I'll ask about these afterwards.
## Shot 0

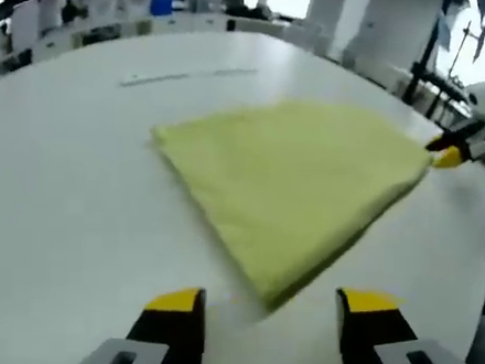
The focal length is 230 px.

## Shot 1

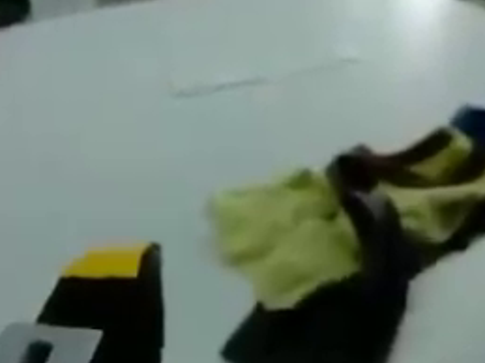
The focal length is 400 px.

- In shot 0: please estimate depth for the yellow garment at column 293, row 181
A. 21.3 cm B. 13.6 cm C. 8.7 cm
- A
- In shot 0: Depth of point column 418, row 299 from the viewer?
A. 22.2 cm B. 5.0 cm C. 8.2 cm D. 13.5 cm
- D
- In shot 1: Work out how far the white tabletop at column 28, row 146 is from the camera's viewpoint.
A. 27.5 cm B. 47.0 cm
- B
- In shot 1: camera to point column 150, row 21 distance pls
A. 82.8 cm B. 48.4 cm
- A
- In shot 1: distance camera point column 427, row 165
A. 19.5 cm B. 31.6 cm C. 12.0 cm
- B
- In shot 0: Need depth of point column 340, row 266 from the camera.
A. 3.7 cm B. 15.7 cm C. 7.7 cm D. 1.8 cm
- B
